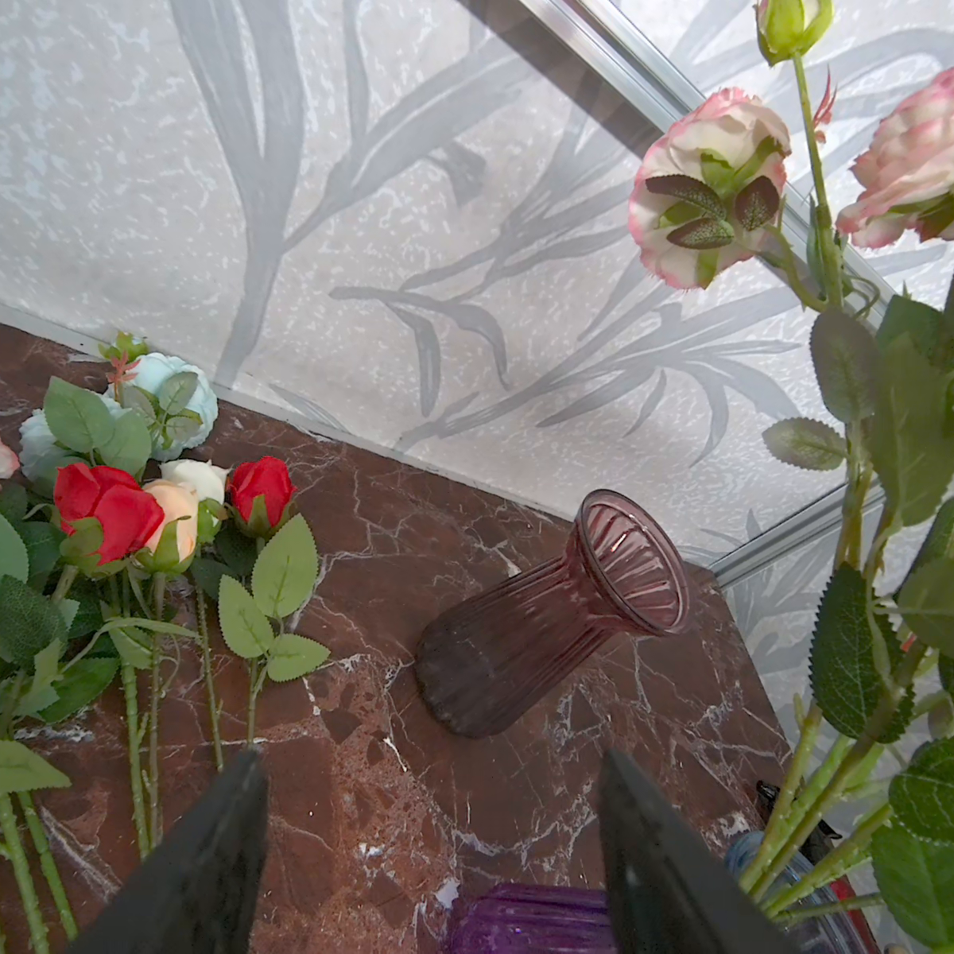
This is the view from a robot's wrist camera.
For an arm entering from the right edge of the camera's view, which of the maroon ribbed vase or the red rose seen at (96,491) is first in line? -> The maroon ribbed vase
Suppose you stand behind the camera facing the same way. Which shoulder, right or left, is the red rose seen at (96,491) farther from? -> Right
